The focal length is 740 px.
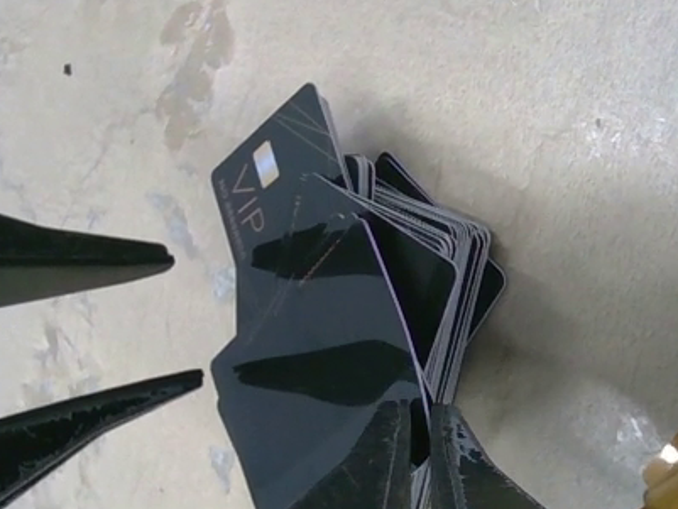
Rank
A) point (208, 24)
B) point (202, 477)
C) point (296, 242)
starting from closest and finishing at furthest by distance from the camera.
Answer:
point (296, 242) < point (208, 24) < point (202, 477)

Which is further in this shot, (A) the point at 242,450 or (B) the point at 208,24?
(B) the point at 208,24

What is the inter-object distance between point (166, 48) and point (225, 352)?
13.7cm

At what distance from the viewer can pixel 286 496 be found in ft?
0.607

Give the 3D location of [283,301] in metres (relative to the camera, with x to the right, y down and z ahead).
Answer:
(-0.014, 0.012, 0.191)

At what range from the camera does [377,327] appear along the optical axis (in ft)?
0.542

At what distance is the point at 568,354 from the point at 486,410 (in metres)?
0.029

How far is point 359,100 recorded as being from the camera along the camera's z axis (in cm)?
21.3

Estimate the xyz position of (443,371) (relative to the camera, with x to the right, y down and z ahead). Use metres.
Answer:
(0.026, 0.028, 0.175)

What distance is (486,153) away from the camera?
0.180 meters

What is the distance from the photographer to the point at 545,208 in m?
0.168

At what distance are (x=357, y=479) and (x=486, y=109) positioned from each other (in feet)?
0.363

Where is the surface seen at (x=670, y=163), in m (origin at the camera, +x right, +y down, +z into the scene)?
(0.068, -0.019, 0.145)

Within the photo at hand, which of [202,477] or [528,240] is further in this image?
[202,477]

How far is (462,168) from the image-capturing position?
0.186m

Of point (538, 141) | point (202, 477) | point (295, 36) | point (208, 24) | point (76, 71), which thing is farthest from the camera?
point (76, 71)

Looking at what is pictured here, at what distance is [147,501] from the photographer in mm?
327

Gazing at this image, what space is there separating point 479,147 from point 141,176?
0.172 metres

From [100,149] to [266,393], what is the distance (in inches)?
7.31

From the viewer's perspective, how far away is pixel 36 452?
0.522ft

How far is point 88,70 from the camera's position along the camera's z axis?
34.1cm

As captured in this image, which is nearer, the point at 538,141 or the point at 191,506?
the point at 538,141

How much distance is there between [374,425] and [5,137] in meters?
0.359
